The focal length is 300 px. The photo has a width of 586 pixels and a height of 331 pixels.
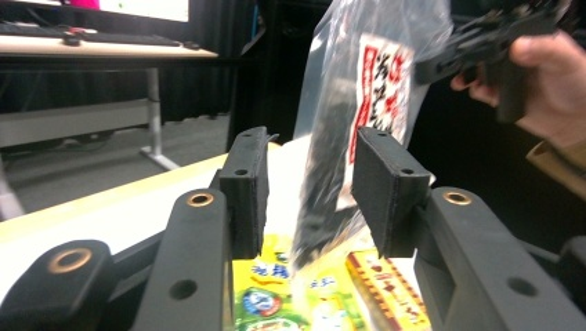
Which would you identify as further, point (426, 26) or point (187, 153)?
point (187, 153)

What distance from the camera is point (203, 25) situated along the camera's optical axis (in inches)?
94.36

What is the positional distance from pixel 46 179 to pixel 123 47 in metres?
0.895

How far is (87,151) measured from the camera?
1938 mm

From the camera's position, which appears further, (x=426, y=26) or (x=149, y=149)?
(x=149, y=149)

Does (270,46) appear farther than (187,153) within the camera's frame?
No

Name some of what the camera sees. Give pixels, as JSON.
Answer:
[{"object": "bag", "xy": [358, 88]}]

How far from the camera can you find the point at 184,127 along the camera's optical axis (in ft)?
8.324

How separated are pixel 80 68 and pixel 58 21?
74.4cm

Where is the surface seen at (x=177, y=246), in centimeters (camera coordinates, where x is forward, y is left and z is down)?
(6.2, 2.4, 1.7)

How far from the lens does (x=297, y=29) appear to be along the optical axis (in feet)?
4.722

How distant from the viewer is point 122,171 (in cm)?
178.1

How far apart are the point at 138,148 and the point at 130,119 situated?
36.0 centimetres

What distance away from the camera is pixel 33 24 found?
134.4 centimetres

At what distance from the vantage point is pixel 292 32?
1.438 meters

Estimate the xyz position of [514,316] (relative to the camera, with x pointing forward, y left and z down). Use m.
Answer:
(0.045, -0.033, 0.023)

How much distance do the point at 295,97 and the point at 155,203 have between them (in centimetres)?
113.7

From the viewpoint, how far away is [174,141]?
7.407 feet
